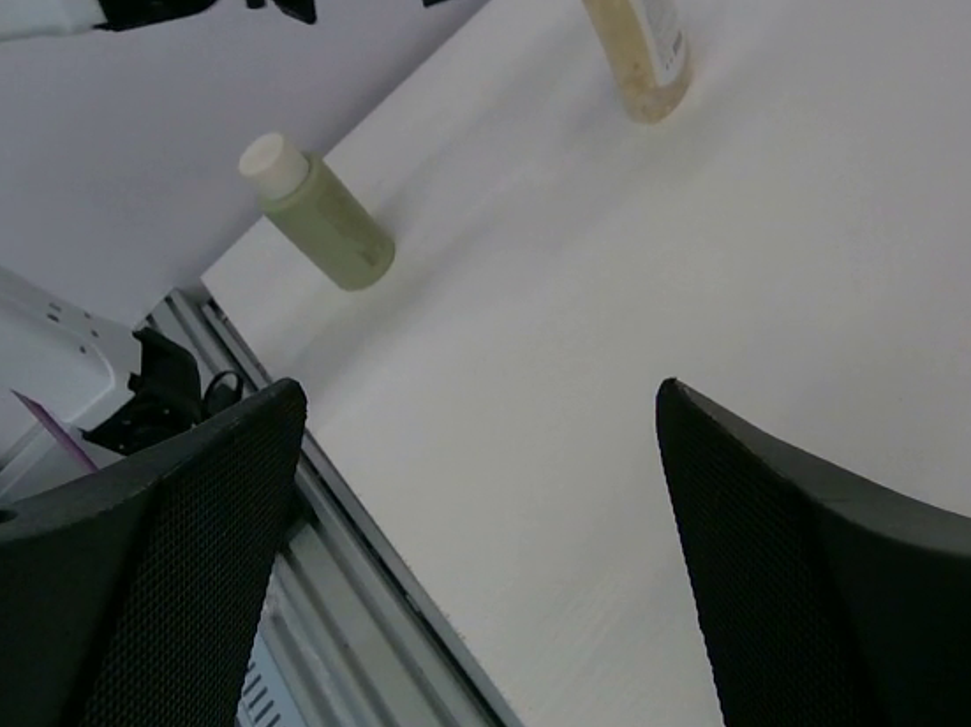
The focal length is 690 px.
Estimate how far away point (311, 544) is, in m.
0.518
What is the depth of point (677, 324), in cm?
47.9
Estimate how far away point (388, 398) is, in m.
0.565
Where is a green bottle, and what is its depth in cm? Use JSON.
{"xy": [309, 205], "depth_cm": 58.4}
